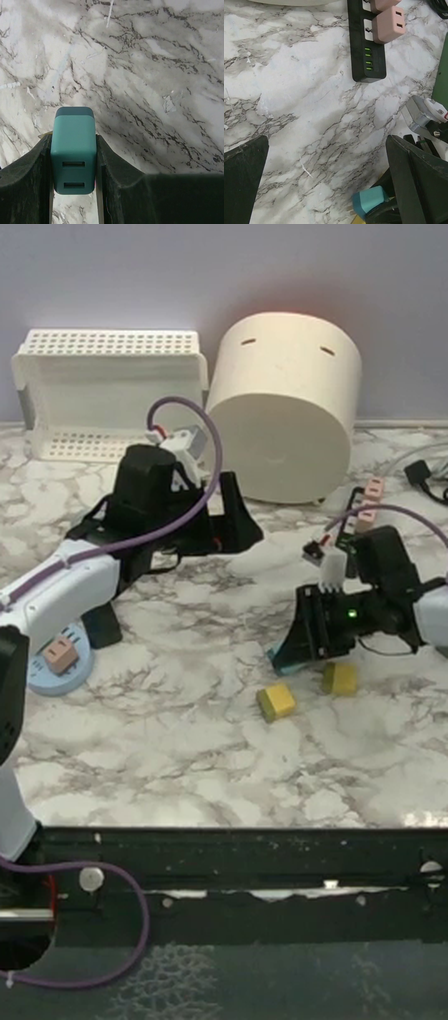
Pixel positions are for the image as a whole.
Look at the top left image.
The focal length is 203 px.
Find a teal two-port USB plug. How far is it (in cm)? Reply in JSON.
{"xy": [73, 149], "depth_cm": 11.1}
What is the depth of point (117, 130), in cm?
16.4
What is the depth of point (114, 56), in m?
0.152
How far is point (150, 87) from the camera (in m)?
0.139
